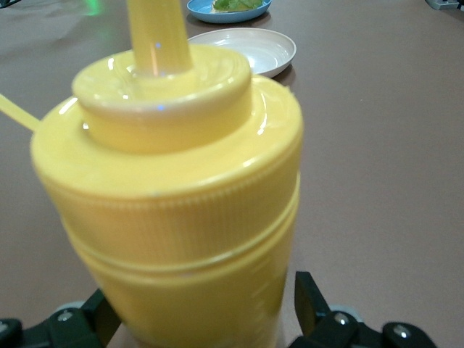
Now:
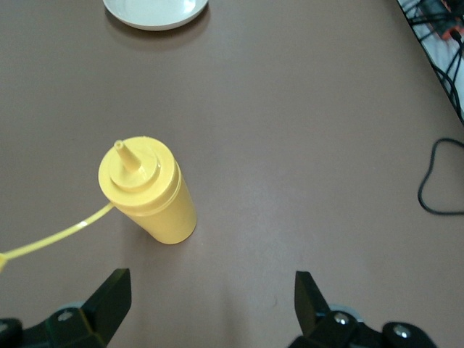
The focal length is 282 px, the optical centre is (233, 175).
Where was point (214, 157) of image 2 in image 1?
[332, 260]
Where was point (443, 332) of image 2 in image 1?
out of view
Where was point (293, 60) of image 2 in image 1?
[430, 117]
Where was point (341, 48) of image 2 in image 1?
out of view
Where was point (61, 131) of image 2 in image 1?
hidden
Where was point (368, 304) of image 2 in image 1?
out of view
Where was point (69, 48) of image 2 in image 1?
hidden
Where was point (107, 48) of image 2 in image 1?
hidden
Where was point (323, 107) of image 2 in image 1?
out of view
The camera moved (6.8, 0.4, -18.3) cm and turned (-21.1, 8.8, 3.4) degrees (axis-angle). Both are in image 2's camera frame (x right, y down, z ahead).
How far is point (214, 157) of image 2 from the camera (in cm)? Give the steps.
In image 1: (332, 260)
Lens distortion: small
Corrected for the turn = (332, 260) rotated by (21.1, -8.8, -3.4) degrees = (284, 148)
Parallax in x = 284 - 214 = 70 px
Pixels from centre = 284 - 233 = 51 px
Depth = (focal length * move right - pixels from centre * move ahead) / parallax = (282 * 6.8 - 51 * (-18.3)) / 70 = (1917.6 - (-933.3)) / 70 = 2850.9 / 70 = 40.7 cm
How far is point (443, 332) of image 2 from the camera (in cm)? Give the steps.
In image 1: out of view, so can't triangulate
Depth ≈ 32.7 cm
